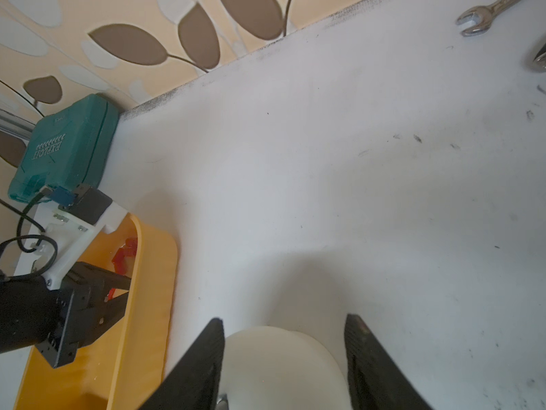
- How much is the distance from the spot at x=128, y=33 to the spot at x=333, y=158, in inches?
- ~15.4 in
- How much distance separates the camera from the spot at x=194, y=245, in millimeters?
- About 313 mm.
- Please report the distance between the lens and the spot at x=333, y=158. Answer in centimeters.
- It's about 25.8 cm away.
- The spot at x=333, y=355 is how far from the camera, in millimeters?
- 203 mm from the camera.
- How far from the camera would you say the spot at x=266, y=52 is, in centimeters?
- The camera is 36.7 cm from the spot at x=266, y=52.
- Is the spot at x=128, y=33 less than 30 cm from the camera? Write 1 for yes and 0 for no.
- 0
